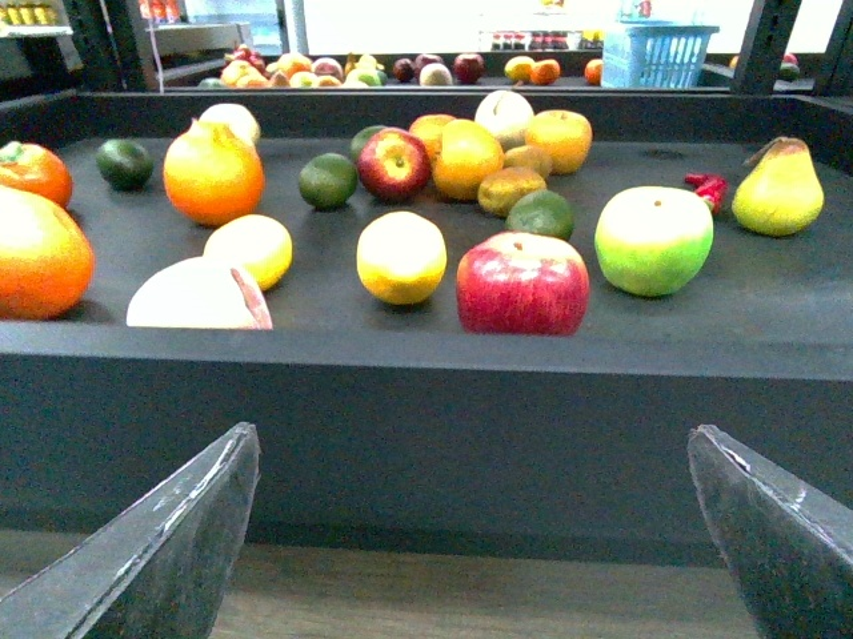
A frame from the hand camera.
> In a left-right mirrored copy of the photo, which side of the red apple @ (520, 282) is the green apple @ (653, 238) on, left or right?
left
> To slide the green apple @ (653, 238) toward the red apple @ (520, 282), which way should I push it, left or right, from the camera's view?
left
